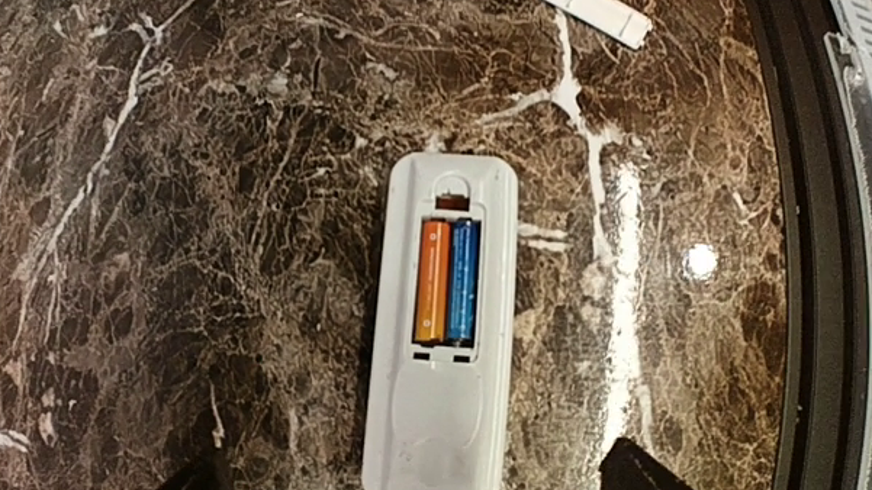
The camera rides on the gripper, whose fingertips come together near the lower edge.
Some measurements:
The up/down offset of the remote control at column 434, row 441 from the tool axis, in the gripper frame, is 44 millimeters down.
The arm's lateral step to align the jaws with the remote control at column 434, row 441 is 6 millimeters right.
